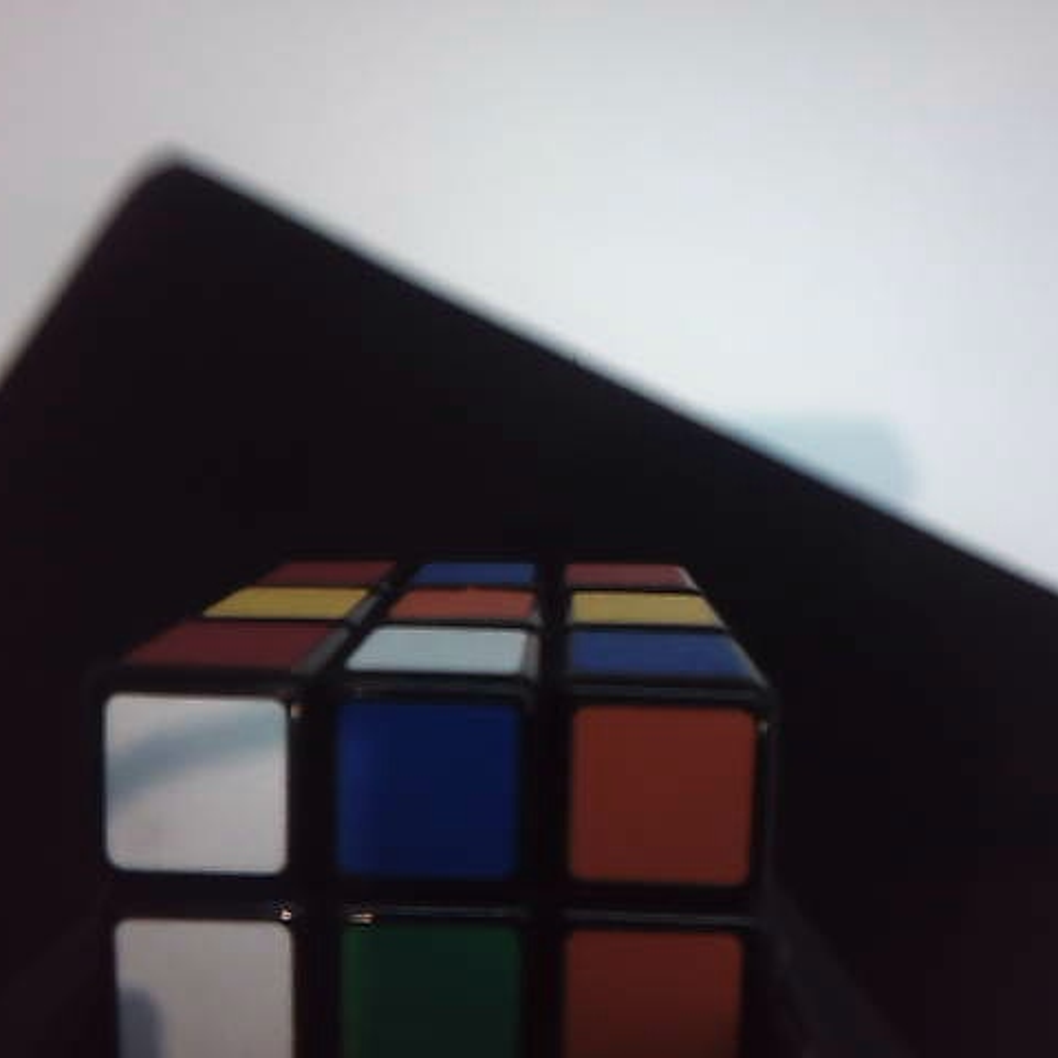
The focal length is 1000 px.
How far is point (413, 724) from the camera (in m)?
0.082
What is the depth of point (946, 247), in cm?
28.7
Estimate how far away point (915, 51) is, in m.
0.302
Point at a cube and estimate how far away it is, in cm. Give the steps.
Location: (433, 818)
Opposite edges: (338, 790), (519, 790)
Size in pixels = 519 − 338 = 181 px
Actual size ≈ 1.5 cm
Depth = focal length × actual size ÷ size in pixels = 1000 × 1.5 ÷ 181 = 8.3 cm
